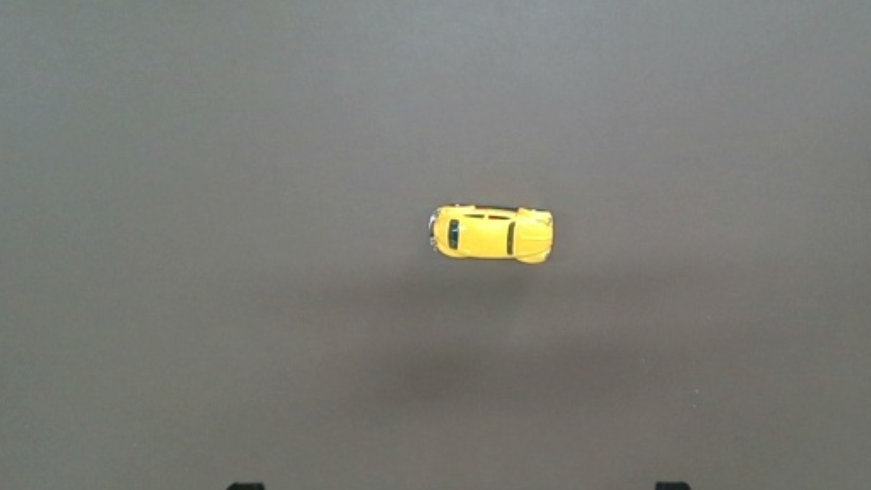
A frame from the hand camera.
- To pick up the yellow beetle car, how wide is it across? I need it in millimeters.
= 45
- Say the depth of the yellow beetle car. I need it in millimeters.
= 569
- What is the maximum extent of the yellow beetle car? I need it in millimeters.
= 108
